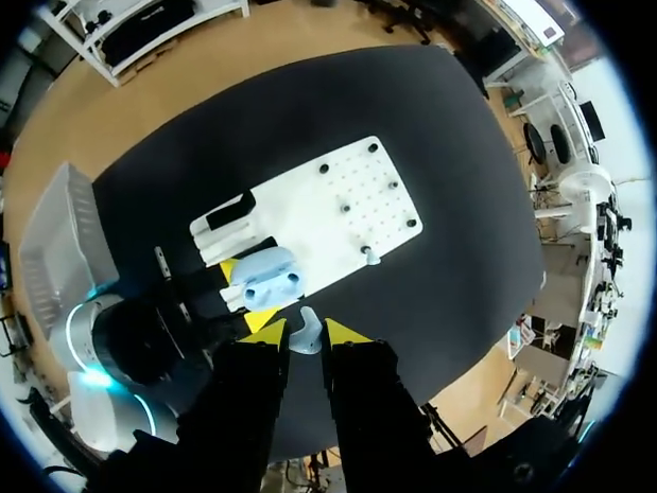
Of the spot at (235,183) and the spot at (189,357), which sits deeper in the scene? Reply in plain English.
Seen from the camera, of the spot at (235,183) and the spot at (189,357) the further one is the spot at (235,183).

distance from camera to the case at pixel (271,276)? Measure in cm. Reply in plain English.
From the viewpoint of this photo, the case at pixel (271,276) is 15.3 cm away.

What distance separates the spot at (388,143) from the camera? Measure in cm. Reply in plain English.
Measured from the camera, the spot at (388,143) is 31.1 cm away.

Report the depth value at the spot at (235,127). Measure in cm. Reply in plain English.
From the lens, the spot at (235,127) is about 27.3 cm away.

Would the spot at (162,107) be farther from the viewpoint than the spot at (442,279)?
yes

